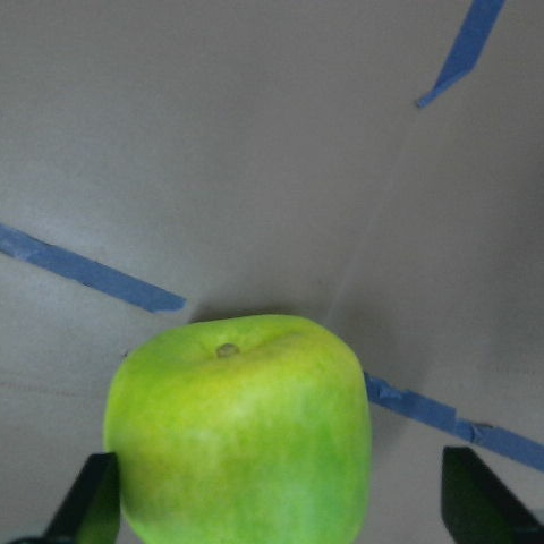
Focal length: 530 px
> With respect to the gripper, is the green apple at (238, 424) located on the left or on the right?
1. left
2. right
1
